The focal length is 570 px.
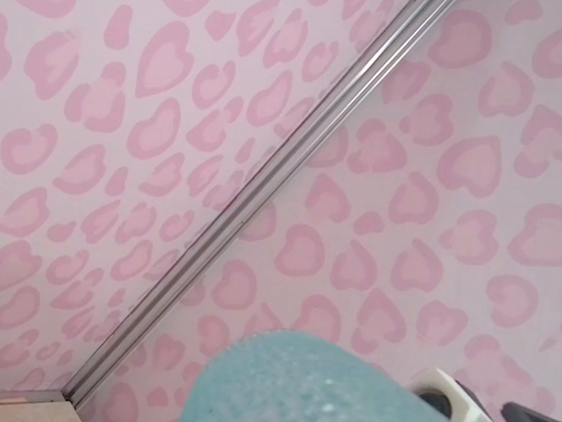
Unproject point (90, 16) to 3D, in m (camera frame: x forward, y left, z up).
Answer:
(0.487, 0.166, 0.154)

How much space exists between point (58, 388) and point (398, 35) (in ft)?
2.26

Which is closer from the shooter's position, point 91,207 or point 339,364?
point 339,364

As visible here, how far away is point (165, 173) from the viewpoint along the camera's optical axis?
697 mm

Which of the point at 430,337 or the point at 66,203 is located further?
the point at 430,337

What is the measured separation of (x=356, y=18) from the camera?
0.79m

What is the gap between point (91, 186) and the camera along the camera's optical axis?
610mm

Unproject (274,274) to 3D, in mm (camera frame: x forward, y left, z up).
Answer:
(844, 17, -89)

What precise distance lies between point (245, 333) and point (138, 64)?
0.42 meters

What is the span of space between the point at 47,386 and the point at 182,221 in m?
0.33

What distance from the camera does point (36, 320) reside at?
68.4cm

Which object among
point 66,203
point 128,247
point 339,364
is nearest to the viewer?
point 339,364

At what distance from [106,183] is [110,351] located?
1.112 feet

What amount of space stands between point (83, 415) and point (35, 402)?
4.85 inches

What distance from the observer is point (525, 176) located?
792mm

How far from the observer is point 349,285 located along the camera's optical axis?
81.5 cm

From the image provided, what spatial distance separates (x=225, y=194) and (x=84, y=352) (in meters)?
0.32

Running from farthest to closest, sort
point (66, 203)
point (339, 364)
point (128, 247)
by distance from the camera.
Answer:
point (128, 247) → point (66, 203) → point (339, 364)

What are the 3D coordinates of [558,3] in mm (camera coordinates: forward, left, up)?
(828, -310, 220)

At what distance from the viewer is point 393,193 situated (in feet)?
2.71

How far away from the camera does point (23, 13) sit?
1.430ft

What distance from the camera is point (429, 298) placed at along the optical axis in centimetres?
78.6
